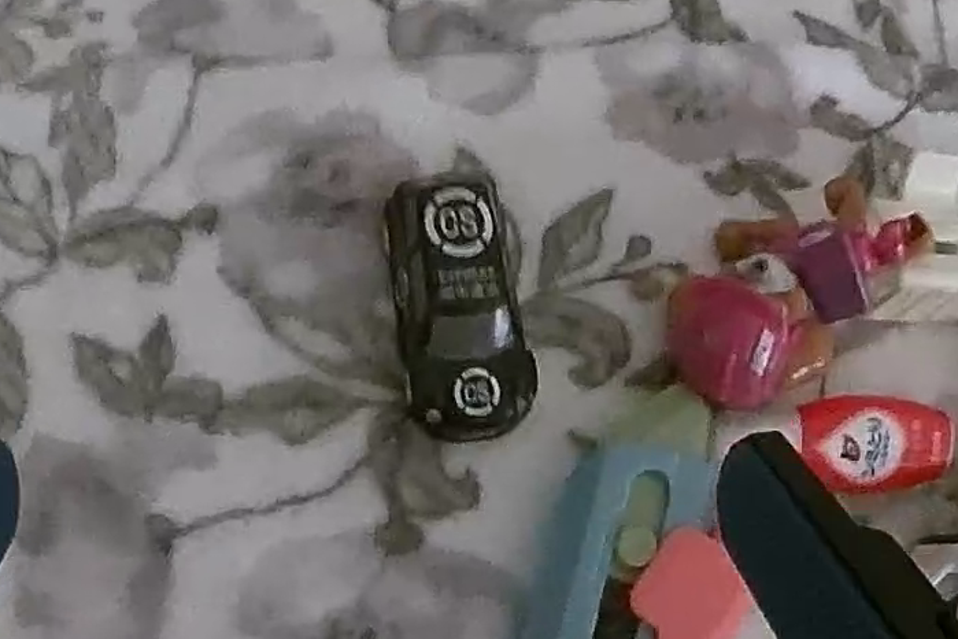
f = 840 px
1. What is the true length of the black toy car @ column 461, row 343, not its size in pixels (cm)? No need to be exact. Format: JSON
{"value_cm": 7}
